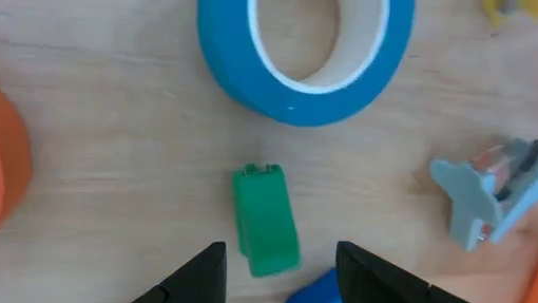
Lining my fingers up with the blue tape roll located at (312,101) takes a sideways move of 0.009m to the right.
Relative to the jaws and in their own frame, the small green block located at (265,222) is 0.004m to the left, 0.006m up and 0.011m forward.
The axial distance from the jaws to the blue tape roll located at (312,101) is 0.007m.
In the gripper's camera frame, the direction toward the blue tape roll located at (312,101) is up.
